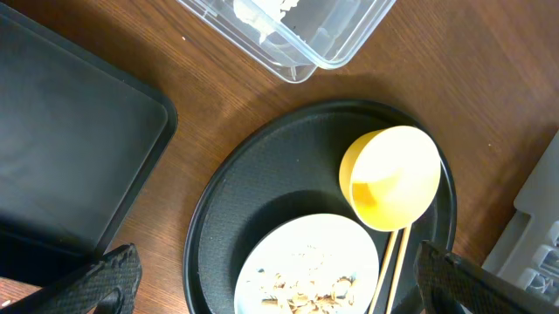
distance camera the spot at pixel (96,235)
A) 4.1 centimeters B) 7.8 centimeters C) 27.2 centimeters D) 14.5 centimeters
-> C) 27.2 centimeters
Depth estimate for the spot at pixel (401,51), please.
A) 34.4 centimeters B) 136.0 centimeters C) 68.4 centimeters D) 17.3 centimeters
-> A) 34.4 centimeters
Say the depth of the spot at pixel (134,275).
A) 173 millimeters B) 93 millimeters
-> B) 93 millimeters
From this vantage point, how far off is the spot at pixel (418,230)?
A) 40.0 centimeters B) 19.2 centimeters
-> A) 40.0 centimeters
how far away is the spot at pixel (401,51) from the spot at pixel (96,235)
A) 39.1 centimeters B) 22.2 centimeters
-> A) 39.1 centimeters
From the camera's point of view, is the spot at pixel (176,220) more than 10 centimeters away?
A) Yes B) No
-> A) Yes
